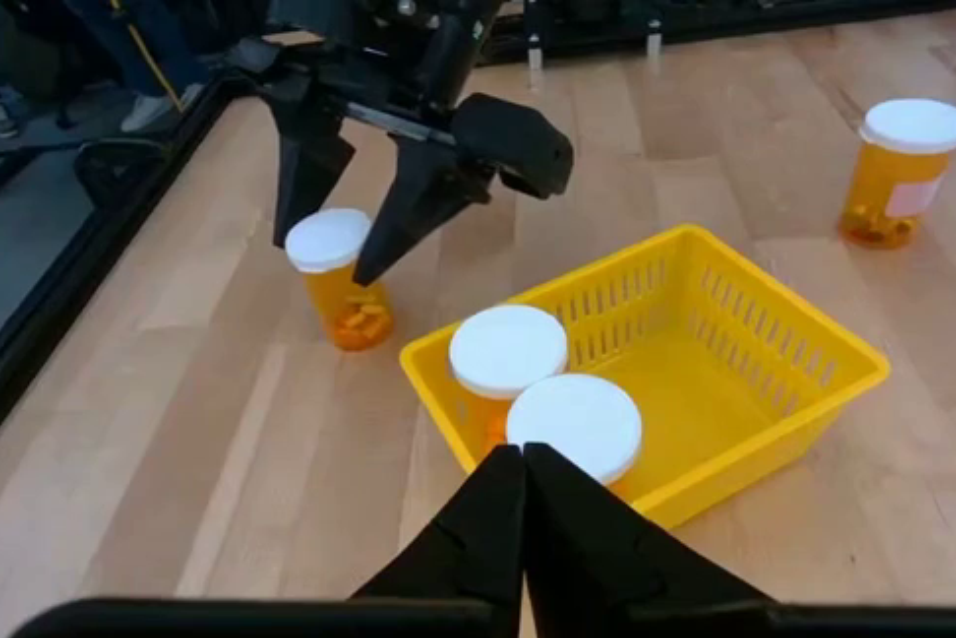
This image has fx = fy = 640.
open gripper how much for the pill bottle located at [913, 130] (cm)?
around 4.2 centimetres
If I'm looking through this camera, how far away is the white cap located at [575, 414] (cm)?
around 20.9 centimetres
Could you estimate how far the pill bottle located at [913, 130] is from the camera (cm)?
around 30.9 centimetres
